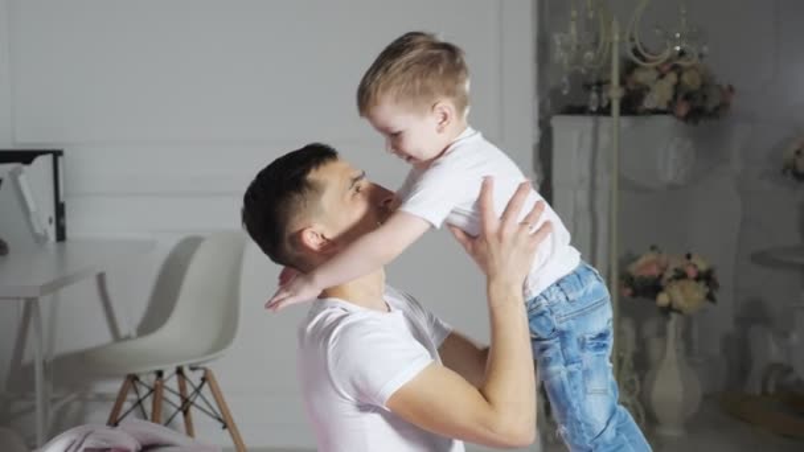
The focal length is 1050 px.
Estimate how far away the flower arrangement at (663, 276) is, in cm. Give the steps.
Edges: (621, 271), (719, 288)
True size ≈ 36.2 cm
Size in the image = √((719 - 621)² + (288 - 271)²) = 99 px
Distance from the camera = focal length · true size / size in the image = 1050 · 36.2 / 99 = 383.9 cm
